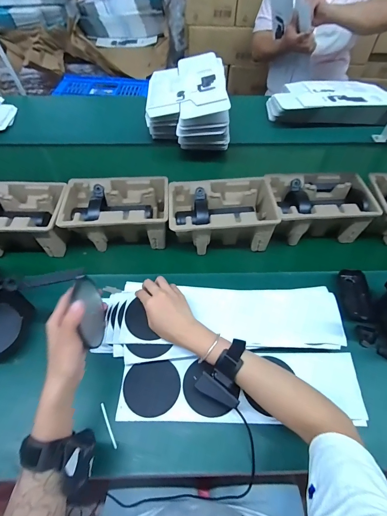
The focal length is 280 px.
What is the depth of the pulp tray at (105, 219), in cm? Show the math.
Edges: (57, 216), (168, 213)
Real size ≈ 25.2 cm
Size in the image = √((168 - 57)² + (216 - 213)²) = 111 px
Distance from the camera = focal length · real size / size in the image = 280 · 25.2 / 111 = 63.6 cm
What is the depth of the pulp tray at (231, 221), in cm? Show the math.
Edges: (168, 217), (280, 217)
Real size ≈ 25.4 cm
Size in the image = 280 - 168 = 112 px
Distance from the camera = focal length · real size / size in the image = 280 · 25.4 / 112 = 63.5 cm
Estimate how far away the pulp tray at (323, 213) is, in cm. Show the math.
Edges: (279, 209), (379, 205)
Real size ≈ 23.3 cm
Size in the image = √((379 - 279)² + (209 - 205)²) = 100 px
Distance from the camera = focal length · real size / size in the image = 280 · 23.3 / 100 = 65.2 cm
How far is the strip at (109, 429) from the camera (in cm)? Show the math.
Edges: (101, 403), (116, 449)
Real size ≈ 7.7 cm
Size in the image = √((116 - 101)² + (449 - 403)²) = 48 px
Distance from the camera = focal length · real size / size in the image = 280 · 7.7 / 48 = 44.9 cm
